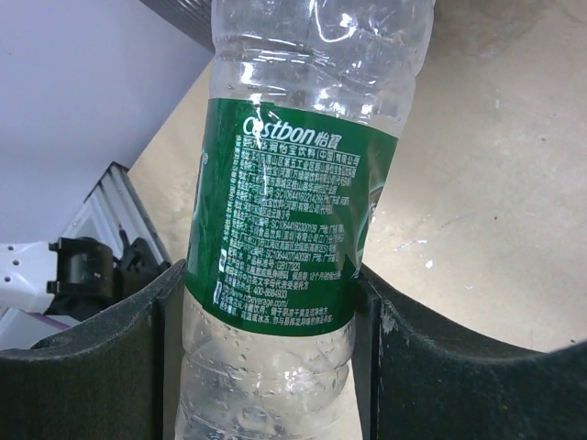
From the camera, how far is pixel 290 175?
10.0 centimetres

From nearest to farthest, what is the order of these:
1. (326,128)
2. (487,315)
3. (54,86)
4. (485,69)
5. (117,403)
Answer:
(117,403) → (326,128) → (487,315) → (485,69) → (54,86)

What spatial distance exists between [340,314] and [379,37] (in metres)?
0.08

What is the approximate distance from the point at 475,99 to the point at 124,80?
0.52m

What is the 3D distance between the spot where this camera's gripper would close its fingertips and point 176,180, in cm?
47.7

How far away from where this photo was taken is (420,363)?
0.07 meters

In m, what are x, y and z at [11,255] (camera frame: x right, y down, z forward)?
(-0.279, 0.035, 0.373)

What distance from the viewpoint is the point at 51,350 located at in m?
0.06

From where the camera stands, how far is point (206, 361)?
4.50 inches

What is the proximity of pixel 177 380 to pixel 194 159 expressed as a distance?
1.632ft

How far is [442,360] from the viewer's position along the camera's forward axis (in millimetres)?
61

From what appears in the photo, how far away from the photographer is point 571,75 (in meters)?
0.34

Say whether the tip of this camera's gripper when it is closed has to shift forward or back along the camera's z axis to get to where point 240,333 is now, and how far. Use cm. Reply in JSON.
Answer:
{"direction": "back", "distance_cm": 4.2}

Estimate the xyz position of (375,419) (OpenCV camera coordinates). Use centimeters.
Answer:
(2.1, 5.1, 10.0)

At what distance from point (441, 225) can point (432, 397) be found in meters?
0.31

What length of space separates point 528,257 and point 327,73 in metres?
0.28

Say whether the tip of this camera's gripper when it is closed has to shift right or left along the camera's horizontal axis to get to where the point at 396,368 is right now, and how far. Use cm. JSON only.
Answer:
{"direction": "right", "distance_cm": 3.1}

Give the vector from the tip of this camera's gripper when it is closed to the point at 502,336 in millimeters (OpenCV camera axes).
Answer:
(168, 71, 157)

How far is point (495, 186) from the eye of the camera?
0.34 metres

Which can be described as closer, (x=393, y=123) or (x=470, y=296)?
(x=393, y=123)

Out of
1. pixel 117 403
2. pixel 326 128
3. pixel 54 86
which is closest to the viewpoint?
pixel 117 403

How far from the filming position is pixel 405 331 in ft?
0.27

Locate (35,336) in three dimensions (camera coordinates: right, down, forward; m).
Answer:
(-0.454, 0.206, 0.665)

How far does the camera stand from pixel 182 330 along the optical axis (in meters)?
0.12

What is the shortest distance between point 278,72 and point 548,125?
32.0cm

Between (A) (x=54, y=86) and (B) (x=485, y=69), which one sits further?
(A) (x=54, y=86)

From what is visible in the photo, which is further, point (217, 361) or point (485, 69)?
point (485, 69)
